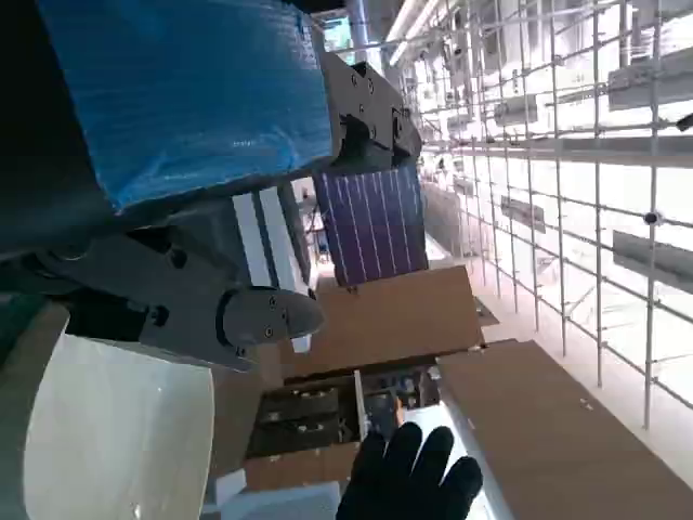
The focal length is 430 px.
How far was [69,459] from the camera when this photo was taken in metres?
0.30

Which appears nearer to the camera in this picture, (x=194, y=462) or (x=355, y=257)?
(x=194, y=462)

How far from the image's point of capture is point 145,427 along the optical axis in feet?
1.33

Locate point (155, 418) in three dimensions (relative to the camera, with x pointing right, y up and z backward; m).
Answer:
(-0.190, -0.156, -0.423)

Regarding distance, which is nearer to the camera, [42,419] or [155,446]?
[42,419]

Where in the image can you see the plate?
(119, 433)

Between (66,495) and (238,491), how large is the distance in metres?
0.83

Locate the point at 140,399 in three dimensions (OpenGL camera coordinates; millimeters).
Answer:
(-197, -131, -406)

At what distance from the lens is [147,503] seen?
0.38 metres

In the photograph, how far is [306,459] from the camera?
2866mm

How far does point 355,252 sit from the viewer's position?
63.38 inches

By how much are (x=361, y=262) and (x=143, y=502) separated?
4.247ft

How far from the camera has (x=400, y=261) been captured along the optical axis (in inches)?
64.78

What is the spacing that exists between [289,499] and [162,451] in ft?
2.71

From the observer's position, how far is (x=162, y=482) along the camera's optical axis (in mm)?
391

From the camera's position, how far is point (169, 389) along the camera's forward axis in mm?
445

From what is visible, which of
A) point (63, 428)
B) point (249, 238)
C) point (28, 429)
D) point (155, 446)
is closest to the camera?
point (28, 429)

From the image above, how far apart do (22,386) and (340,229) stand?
4.439 feet
